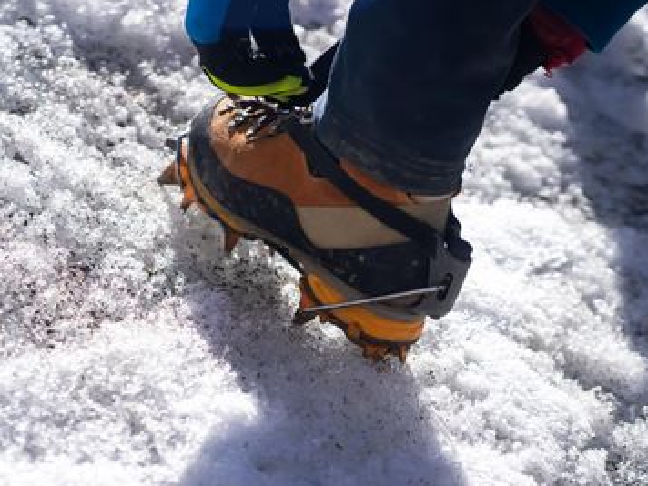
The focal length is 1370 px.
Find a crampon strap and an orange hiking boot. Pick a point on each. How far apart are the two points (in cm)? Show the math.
Crampon strap: pixel (399, 221), depth ≈ 126.3 cm
Orange hiking boot: pixel (324, 221), depth ≈ 128.9 cm
Difference across the image ≈ 6.8 cm
Depth difference = 128.9 - 126.3 = 2.6 cm
Total distance = √(difference across the image² + depth difference²) = √(6.8² + 2.6²) = 7.3 cm
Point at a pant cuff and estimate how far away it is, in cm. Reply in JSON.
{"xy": [384, 155], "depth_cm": 122.1}
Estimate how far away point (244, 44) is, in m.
1.367
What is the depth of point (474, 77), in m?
1.172
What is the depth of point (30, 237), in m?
1.327
